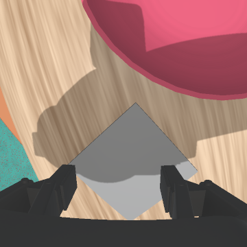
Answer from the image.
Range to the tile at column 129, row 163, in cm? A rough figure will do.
The tile at column 129, row 163 sits about 18 cm away.

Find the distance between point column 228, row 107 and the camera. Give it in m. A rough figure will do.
0.17 m.

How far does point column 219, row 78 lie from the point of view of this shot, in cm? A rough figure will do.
Maybe 14 cm.

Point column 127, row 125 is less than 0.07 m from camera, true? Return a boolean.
False

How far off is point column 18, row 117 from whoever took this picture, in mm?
About 179 mm from the camera.

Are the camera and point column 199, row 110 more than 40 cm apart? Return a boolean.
False

